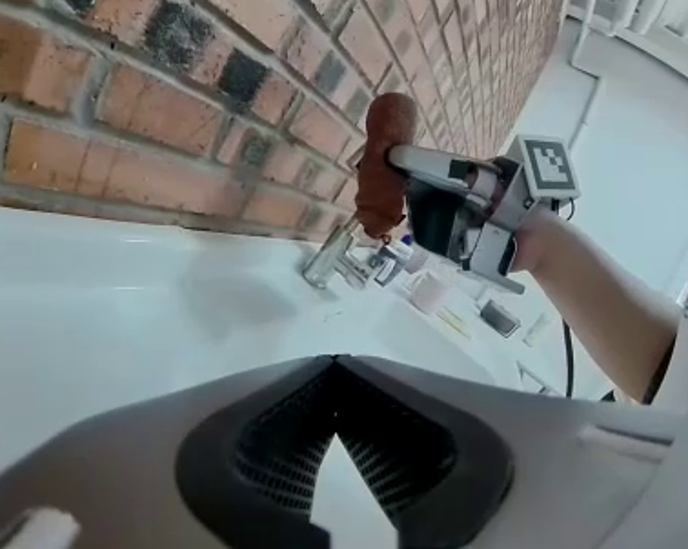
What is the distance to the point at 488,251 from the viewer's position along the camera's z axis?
240mm

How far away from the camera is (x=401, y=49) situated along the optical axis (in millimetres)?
321

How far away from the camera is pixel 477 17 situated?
392 mm

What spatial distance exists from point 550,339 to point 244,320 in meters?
1.680

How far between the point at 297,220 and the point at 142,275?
0.826 ft

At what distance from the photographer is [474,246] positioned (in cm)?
24.7

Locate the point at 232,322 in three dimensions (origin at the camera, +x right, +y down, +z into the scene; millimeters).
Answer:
(-120, 55, 286)

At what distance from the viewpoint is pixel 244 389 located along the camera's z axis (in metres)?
0.083

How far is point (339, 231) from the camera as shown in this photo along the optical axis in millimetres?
427

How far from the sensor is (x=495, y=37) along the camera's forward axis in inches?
19.96

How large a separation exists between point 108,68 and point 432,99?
550 mm

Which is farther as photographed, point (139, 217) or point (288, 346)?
point (288, 346)

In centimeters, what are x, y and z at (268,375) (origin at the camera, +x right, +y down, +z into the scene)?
(-2.6, 3.6, 9.3)

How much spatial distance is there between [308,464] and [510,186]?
0.819 ft

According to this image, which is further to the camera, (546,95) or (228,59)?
(546,95)

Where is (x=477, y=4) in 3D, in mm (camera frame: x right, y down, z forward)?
(283, -526, 363)

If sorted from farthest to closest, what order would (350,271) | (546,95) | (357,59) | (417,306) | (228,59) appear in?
(546,95), (417,306), (350,271), (357,59), (228,59)

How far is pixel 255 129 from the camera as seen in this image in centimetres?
25.4

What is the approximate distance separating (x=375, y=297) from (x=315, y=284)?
20.7cm

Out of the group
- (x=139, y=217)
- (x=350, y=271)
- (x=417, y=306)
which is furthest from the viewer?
(x=417, y=306)

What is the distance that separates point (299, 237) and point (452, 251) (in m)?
0.267

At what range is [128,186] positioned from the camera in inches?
7.58
